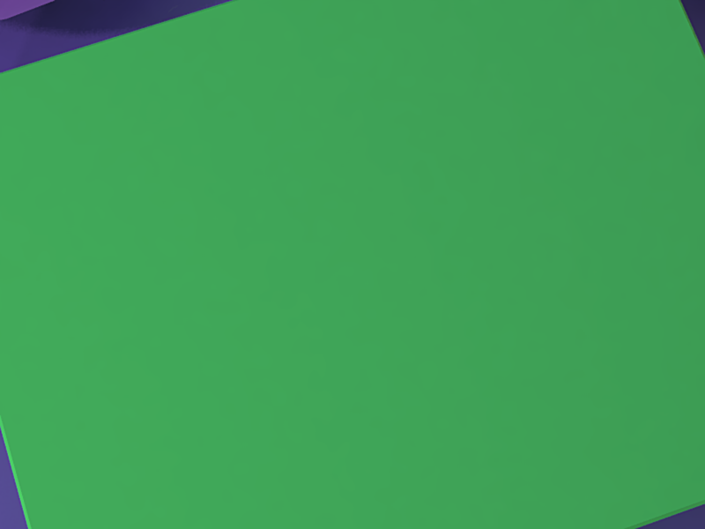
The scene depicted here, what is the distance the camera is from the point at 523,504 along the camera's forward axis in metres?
0.268

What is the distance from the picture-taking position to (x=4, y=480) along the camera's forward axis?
0.315 m

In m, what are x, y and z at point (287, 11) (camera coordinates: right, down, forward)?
(-0.015, -0.060, 0.296)

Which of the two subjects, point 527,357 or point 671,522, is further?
point 671,522

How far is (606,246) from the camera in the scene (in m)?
0.282

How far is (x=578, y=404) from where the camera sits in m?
0.273

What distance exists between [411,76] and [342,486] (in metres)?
0.097

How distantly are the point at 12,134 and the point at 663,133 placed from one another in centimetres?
15.1

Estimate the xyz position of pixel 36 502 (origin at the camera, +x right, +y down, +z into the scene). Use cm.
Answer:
(-6.8, 5.1, 26.8)

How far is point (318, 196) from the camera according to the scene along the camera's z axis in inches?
11.21

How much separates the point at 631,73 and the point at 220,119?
0.097 metres

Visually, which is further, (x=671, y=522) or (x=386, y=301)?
(x=671, y=522)

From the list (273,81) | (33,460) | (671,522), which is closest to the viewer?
(33,460)

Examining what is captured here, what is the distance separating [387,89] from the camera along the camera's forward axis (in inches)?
11.46

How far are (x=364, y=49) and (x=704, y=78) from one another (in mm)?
80

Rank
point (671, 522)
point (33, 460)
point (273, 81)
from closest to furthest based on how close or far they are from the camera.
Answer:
point (33, 460)
point (273, 81)
point (671, 522)

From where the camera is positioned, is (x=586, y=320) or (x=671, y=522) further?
(x=671, y=522)

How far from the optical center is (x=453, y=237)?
282 millimetres

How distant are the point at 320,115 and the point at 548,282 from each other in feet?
0.214

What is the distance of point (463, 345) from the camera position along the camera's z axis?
276 mm

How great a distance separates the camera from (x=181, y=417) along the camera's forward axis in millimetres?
272

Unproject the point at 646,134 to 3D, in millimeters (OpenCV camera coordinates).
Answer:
(68, -30, 288)

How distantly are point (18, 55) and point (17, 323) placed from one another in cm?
9.9
